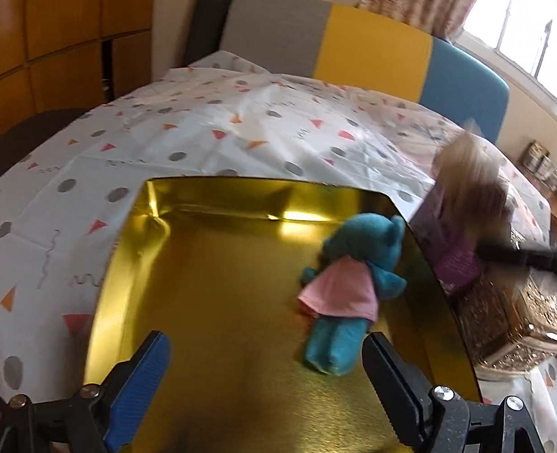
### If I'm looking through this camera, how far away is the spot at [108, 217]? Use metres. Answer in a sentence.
Looking through the camera, the spot at [108, 217] is about 0.29 metres away.

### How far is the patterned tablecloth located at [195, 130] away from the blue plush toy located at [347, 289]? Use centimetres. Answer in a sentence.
The patterned tablecloth located at [195, 130] and the blue plush toy located at [347, 289] are 38 centimetres apart.

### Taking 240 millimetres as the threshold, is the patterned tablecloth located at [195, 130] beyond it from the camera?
Yes

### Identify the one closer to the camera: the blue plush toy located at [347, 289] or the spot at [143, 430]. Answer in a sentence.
From the camera's viewpoint, the closer of the blue plush toy located at [347, 289] and the spot at [143, 430] is the spot at [143, 430].

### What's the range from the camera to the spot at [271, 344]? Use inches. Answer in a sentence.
The spot at [271, 344] is at a depth of 8 inches.

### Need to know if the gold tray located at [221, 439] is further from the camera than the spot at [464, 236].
No

